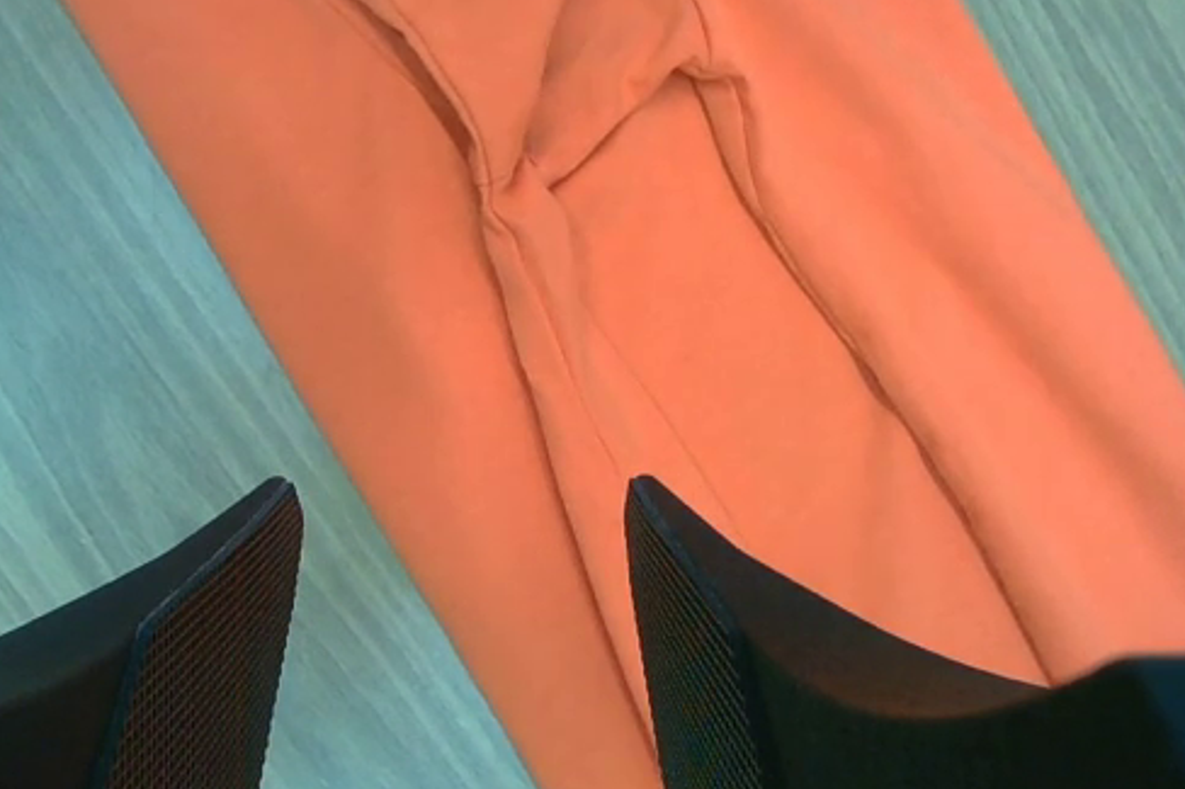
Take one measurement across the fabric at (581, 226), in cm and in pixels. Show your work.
Real size ≈ 23.5 cm
Edges: (305, 394), (957, 0)
Apparent size = √((957 − 305)² + (394 − 0)²) = 762 px
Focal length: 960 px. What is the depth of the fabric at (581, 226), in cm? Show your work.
Distance from the camera = focal length × real size ÷ apparent size = 960 × 23.5 ÷ 762 = 29.6 cm
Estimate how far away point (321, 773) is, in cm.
26.6
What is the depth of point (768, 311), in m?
0.288
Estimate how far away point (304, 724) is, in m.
0.265
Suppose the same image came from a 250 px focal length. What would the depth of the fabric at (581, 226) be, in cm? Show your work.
Distance from the camera = focal length × real size ÷ apparent size = 250 × 23.5 ÷ 762 = 7.7 cm
